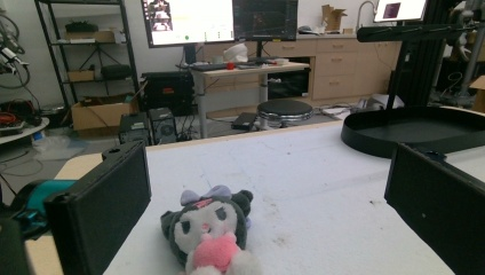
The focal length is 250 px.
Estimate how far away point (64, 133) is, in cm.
239.1
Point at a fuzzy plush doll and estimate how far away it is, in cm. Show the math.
Location: (204, 229)
Edges: (167, 238), (246, 229)
Size in pixels = sqrt((246 - 167)^2 + (238 - 229)^2) = 80 px
Real size ≈ 6.2 cm
Depth = focal length * real size / size in pixels = 250 * 6.2 / 80 = 19.4 cm
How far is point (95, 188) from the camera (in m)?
0.063
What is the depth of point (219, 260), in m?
0.153
